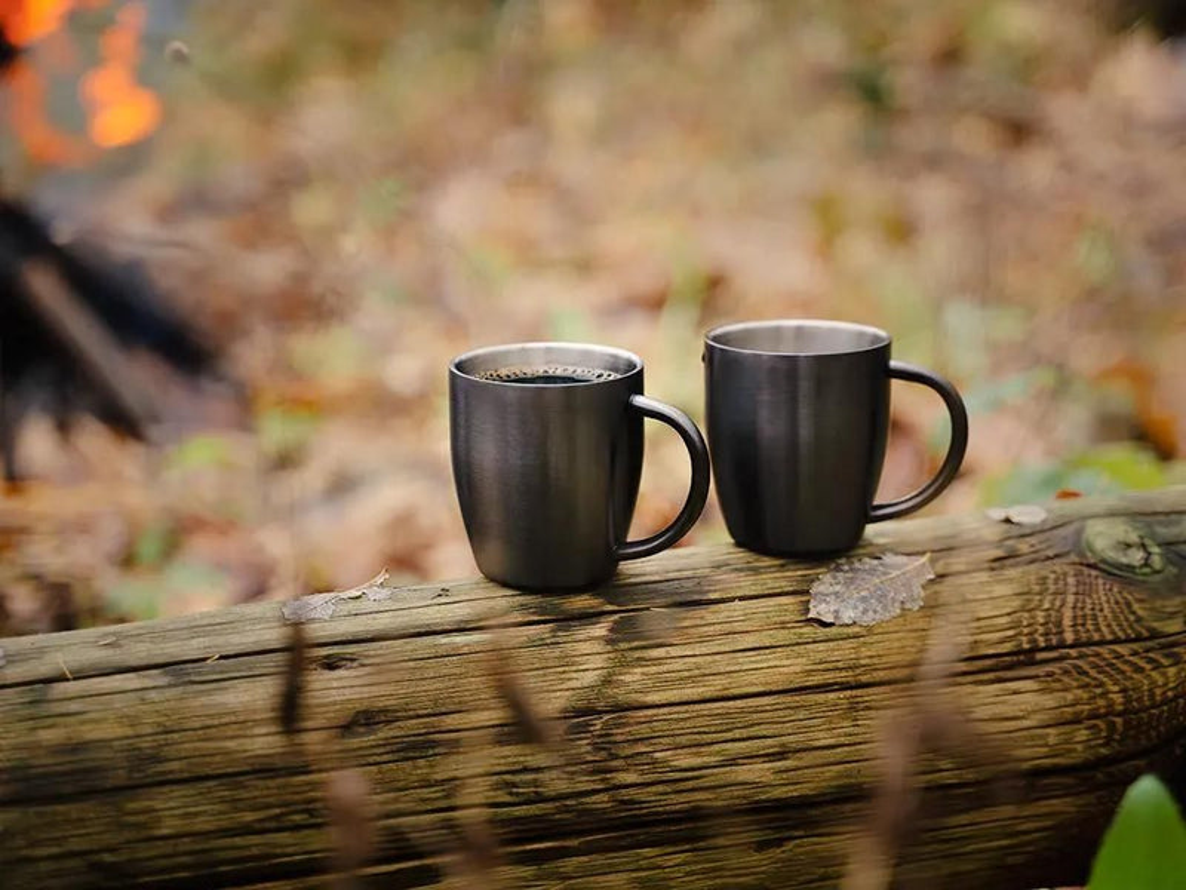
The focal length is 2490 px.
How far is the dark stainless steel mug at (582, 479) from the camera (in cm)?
102.8
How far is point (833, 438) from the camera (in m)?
1.060
